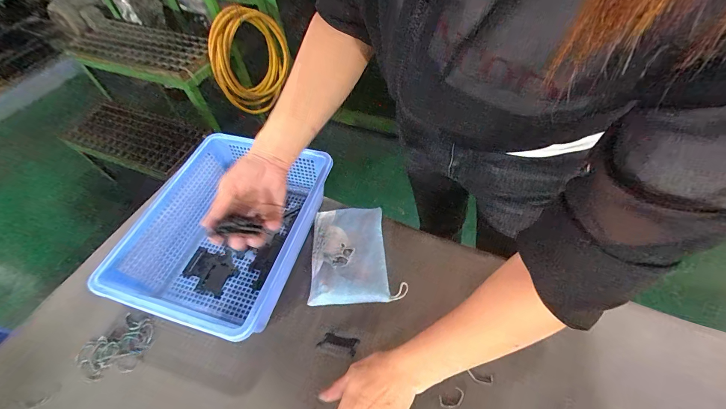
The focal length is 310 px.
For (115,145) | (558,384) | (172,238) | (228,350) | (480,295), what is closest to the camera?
(480,295)

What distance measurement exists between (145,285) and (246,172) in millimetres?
271

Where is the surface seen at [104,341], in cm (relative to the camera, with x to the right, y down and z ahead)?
(-37.8, 20.1, 45.3)

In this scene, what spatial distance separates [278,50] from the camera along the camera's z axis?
1.41 meters

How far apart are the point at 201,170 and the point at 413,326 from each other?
17.11 inches

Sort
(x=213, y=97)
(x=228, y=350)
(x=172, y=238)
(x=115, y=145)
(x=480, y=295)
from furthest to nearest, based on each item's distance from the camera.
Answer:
(x=115, y=145), (x=213, y=97), (x=172, y=238), (x=228, y=350), (x=480, y=295)

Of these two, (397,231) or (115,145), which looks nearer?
(397,231)

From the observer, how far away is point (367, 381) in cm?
35.8

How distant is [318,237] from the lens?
0.51 metres

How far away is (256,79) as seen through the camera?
150.3 cm

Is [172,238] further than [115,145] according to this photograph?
No

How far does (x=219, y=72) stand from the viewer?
3.895ft

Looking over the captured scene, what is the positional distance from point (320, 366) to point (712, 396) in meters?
0.49

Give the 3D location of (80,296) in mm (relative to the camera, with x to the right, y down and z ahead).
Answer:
(-477, 156, 522)

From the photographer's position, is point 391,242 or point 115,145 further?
point 115,145

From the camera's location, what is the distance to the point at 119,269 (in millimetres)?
432

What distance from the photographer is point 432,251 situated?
510 millimetres

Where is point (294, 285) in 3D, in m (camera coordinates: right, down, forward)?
(-0.108, 0.127, 0.487)

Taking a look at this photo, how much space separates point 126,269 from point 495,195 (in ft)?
1.85

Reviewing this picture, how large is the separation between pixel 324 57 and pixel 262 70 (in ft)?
4.38

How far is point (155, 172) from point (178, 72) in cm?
45.6

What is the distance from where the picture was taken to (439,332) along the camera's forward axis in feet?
1.05

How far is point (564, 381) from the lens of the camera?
39.2cm
